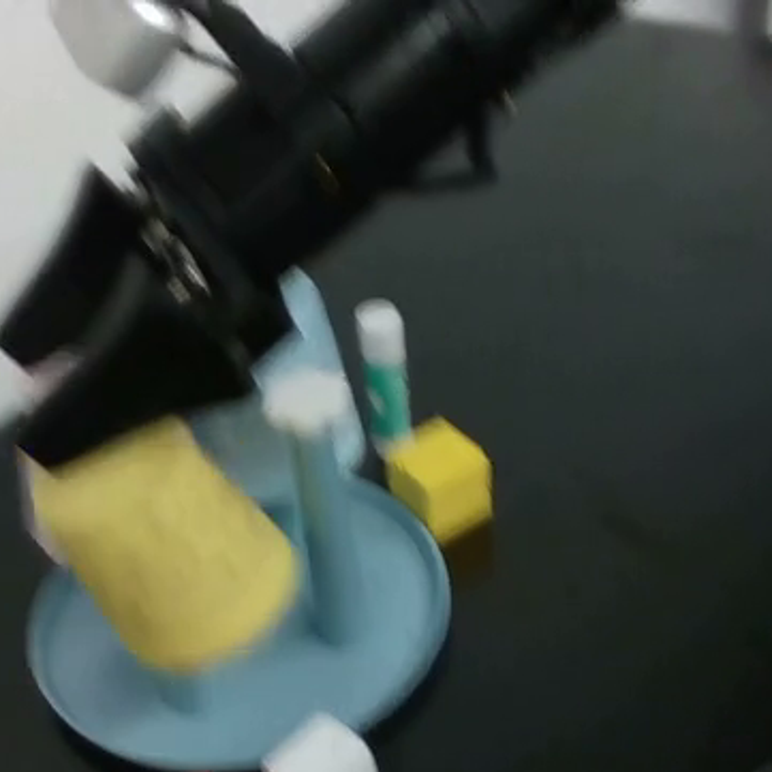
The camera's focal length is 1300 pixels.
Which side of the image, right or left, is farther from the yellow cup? right
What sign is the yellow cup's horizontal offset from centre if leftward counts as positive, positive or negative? positive
